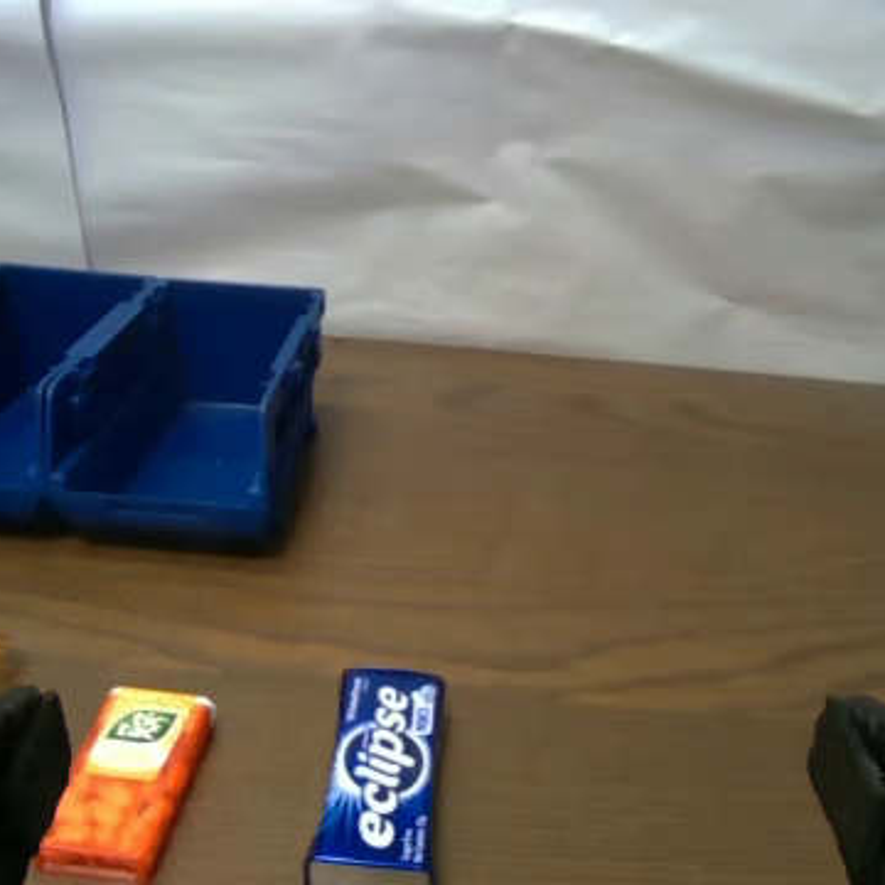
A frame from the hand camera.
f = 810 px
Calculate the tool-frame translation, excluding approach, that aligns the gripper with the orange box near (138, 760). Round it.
It's 10 cm left and 14 cm down.
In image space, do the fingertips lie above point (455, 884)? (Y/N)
Y.
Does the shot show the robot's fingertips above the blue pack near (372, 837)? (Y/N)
Y.
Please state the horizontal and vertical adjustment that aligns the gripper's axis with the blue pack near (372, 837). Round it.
Go 2 cm left and 14 cm down.
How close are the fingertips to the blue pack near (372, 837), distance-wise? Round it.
I estimate 17 cm.
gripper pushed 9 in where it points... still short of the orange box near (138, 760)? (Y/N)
N
